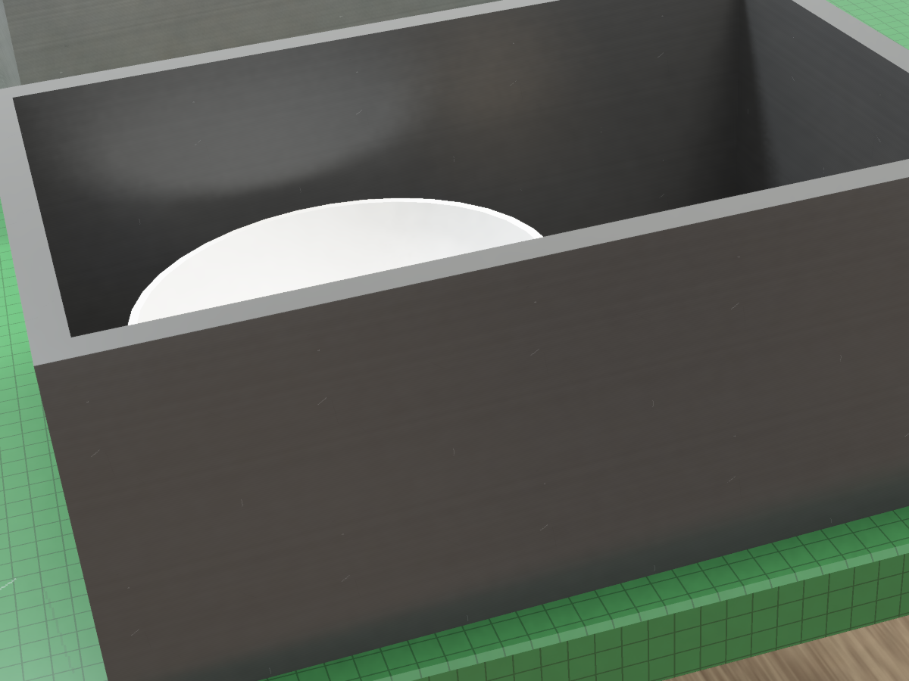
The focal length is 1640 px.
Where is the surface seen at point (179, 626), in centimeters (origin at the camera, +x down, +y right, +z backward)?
(8.1, -7.8, -46.6)

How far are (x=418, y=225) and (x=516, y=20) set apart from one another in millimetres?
87

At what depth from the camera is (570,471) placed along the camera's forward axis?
19.03 inches

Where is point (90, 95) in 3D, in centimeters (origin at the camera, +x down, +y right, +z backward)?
(-8.7, -12.9, -58.1)

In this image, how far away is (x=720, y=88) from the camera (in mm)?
660

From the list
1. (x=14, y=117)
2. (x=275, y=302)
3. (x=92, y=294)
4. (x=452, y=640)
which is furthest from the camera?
(x=92, y=294)

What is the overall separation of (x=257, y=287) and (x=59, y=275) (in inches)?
2.91

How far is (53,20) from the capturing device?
694 mm

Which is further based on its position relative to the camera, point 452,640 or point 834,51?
point 834,51

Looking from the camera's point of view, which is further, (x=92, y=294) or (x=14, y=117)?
(x=92, y=294)

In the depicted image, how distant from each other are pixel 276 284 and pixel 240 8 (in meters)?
0.172

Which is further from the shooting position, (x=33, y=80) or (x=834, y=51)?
(x=33, y=80)

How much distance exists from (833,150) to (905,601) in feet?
0.551

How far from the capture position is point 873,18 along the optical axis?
0.913 metres

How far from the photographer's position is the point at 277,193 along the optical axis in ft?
2.038

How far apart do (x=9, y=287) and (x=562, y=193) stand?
243mm

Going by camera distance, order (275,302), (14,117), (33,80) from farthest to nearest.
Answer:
1. (33,80)
2. (14,117)
3. (275,302)

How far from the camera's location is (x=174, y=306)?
57.9cm

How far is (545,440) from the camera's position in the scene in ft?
1.558

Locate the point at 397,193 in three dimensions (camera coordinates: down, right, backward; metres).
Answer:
(-0.057, -0.022, -0.637)

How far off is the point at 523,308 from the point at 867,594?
0.159 metres

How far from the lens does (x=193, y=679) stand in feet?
1.563

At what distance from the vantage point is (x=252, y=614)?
0.472 m
